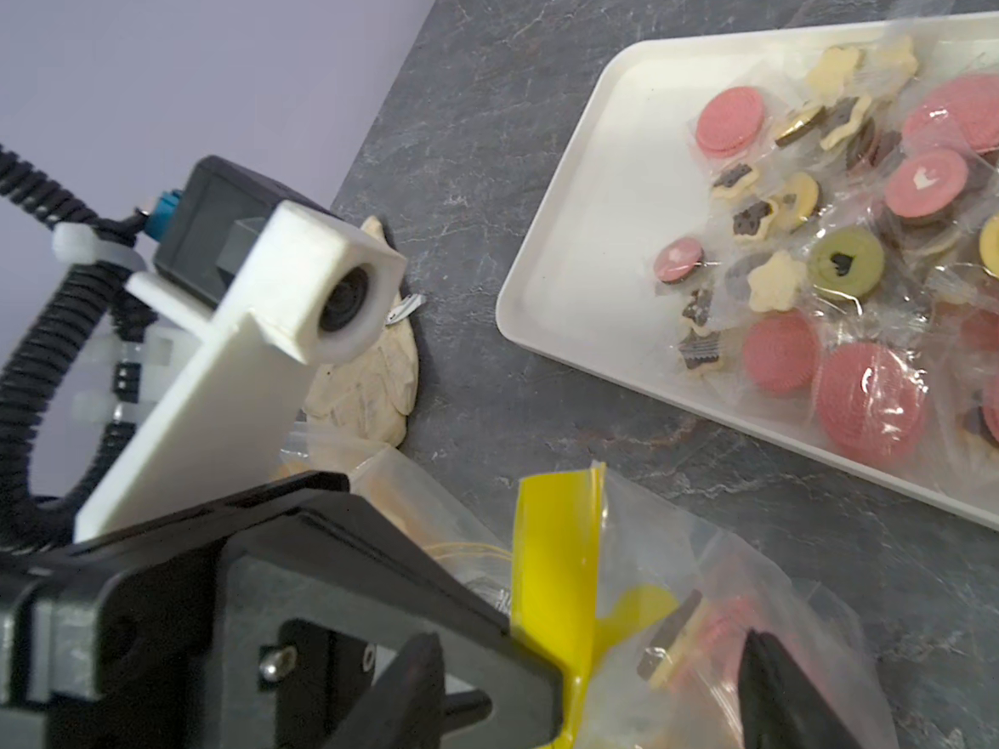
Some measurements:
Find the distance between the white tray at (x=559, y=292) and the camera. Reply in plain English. 15.6 inches.
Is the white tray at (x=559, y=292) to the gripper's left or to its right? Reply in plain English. Left!
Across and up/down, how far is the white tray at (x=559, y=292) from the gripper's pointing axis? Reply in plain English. Move the gripper 0.8 inches to the left and 2.3 inches down.
